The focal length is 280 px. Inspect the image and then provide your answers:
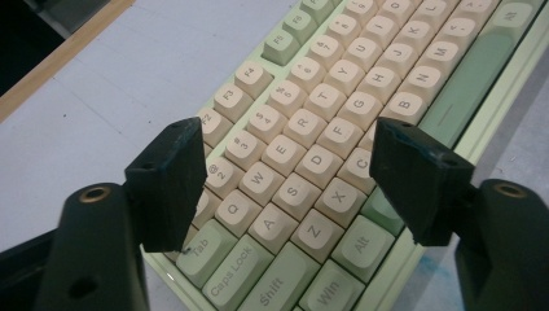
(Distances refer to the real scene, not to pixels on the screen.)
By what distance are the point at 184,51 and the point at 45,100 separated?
0.16 m

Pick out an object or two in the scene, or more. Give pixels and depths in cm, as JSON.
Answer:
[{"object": "keyboard", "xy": [337, 84], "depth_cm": 15.4}]

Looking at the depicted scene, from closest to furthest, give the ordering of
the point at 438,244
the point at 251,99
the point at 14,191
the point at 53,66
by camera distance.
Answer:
the point at 438,244
the point at 251,99
the point at 14,191
the point at 53,66

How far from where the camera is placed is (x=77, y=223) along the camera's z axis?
0.06 meters

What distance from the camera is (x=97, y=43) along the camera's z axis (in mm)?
312

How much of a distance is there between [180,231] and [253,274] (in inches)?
2.05

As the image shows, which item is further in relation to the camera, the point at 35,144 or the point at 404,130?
the point at 35,144

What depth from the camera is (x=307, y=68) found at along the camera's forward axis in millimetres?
160

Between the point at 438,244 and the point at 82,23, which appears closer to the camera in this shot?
the point at 438,244

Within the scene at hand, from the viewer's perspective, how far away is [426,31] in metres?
0.15

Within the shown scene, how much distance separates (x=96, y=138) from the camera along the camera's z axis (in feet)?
0.78

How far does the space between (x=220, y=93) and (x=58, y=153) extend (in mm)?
178

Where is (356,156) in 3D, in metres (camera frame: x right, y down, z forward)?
(0.038, 0.000, 0.132)

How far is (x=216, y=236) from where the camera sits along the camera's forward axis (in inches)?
5.14

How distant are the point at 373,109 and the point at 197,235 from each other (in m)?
0.11

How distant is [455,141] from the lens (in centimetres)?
13.3

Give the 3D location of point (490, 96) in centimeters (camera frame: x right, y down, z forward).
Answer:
(10.5, -2.9, 13.5)

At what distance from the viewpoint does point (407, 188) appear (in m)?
0.09
